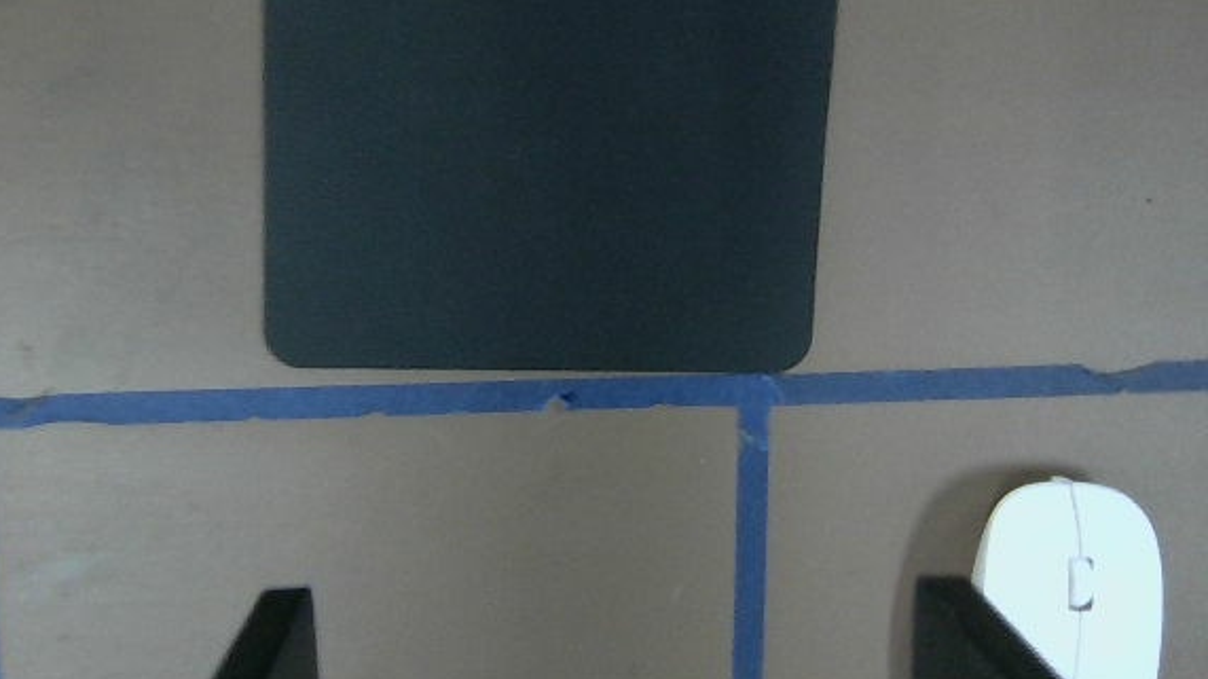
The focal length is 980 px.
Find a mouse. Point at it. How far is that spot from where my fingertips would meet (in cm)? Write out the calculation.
Where the fingertips would meet: pixel (607, 603), depth ≈ 16.0 cm
Mouse: pixel (1069, 555), depth ≈ 29.1 cm
Forward = object depth - fingertip depth = 29.1 - 16.0 = 13.1 cm
Right of the fingertips ≈ 14.6 cm
Down from the fingertips ≈ 3.3 cm
Distance = √(forward² + right² + down²) = √(13.1² + 14.6² + 3.3²) = 19.9 cm
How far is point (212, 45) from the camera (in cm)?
27.9
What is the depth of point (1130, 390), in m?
0.304
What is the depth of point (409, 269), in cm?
28.9
